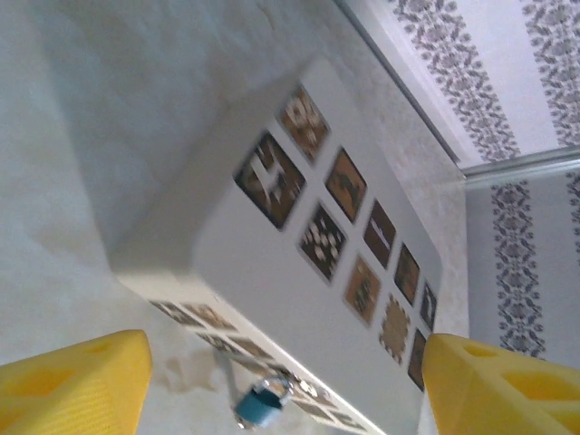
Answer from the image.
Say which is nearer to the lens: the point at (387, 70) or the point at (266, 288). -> The point at (266, 288).
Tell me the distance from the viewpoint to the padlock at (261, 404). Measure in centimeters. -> 22.7cm.
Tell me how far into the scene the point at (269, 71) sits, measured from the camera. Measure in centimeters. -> 32.5cm.
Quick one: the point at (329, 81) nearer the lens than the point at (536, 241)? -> Yep.
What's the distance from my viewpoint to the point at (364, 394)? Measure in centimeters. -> 22.1cm.
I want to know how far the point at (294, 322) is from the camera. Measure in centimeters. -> 18.2cm.
